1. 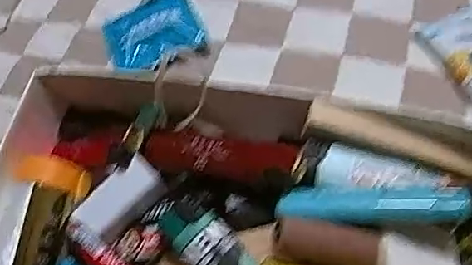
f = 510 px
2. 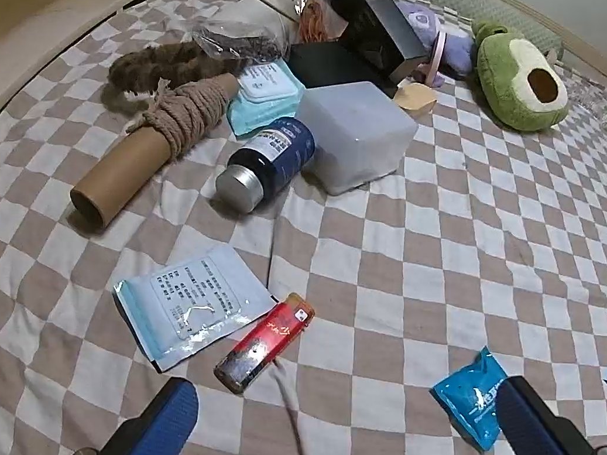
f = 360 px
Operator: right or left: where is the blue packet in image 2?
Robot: Right
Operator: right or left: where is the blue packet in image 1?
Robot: Left
